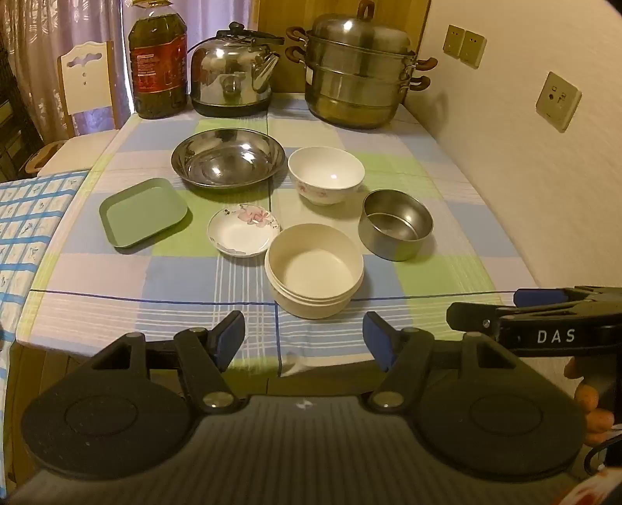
Does the chair near (x=88, y=82) appear somewhere other than left of the photo's centre?
no
Should a rope on the green square plate near (x=143, y=212) be pulled rightwards to centre it in the frame?
yes
